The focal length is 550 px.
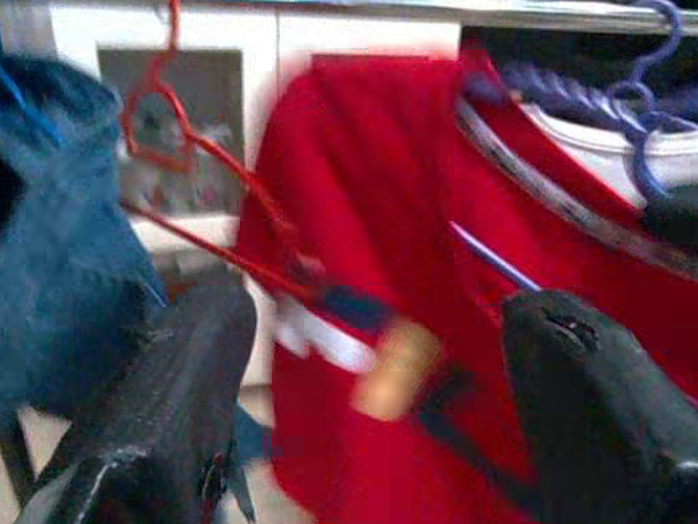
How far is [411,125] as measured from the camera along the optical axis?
0.313 m

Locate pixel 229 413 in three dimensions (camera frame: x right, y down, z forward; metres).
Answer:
(-0.019, 0.024, 0.084)

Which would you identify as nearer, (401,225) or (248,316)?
(248,316)

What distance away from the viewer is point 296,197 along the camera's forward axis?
33.7cm

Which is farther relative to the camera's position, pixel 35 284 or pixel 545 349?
pixel 35 284

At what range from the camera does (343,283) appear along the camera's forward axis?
13.33 inches

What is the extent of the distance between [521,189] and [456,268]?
56 millimetres

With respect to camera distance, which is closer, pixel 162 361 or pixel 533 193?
pixel 162 361

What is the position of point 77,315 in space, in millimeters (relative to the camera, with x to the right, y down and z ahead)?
(-150, 30, 293)

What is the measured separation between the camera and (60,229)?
277 mm

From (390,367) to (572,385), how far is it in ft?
0.902

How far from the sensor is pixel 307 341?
0.367 meters

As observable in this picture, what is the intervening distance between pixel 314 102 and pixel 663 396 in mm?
290

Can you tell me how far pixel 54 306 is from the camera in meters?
0.286

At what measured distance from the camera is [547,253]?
30.0 centimetres

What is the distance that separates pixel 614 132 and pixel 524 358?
242 millimetres

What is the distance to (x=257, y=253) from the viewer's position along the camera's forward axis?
0.373 meters
